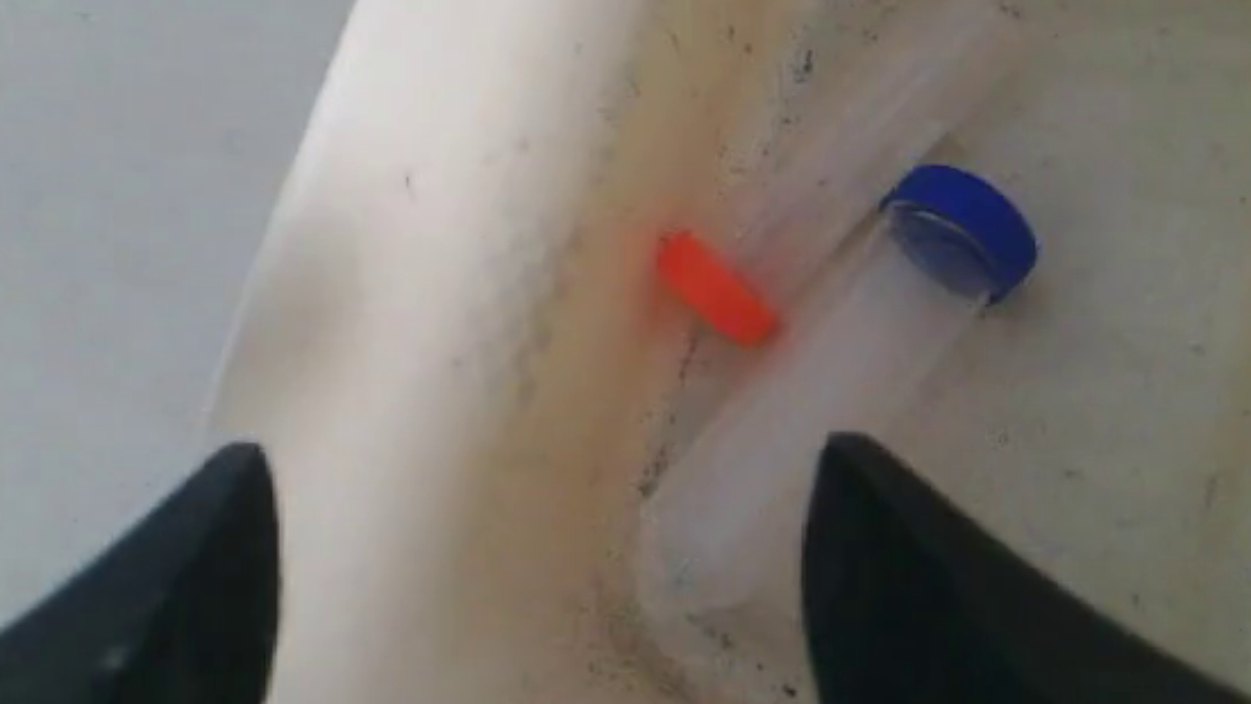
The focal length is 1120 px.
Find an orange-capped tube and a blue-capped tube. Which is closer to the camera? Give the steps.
Orange-capped tube: at (714, 289), depth ≈ 29.2 cm
Blue-capped tube: at (963, 228), depth ≈ 26.3 cm
Compare the depths: 26.3 < 29.2
Closer to the camera: blue-capped tube
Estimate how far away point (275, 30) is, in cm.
44.3
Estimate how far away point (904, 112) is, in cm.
29.4
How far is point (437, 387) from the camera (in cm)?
24.6
